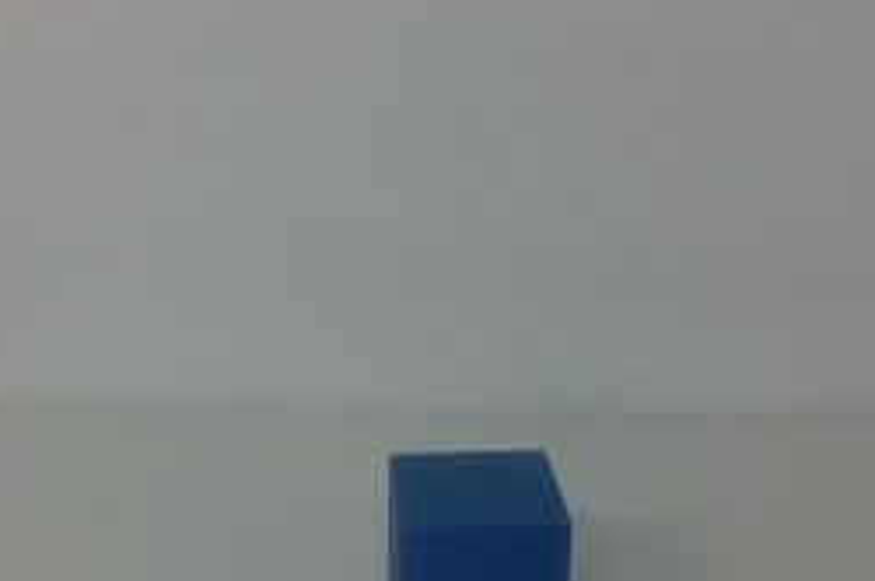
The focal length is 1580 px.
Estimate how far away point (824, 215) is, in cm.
59.9
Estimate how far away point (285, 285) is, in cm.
61.6
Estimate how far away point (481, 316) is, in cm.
62.0
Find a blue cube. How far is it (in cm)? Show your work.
Pixel: (477, 502)
Opposite edges: (390, 563), (568, 563)
Span in the image = 568 − 390 = 178 px
Physical span ≈ 5.1 cm
Depth = focal length × physical span / span in the image = 1580 × 5.1 / 178 = 45.3 cm
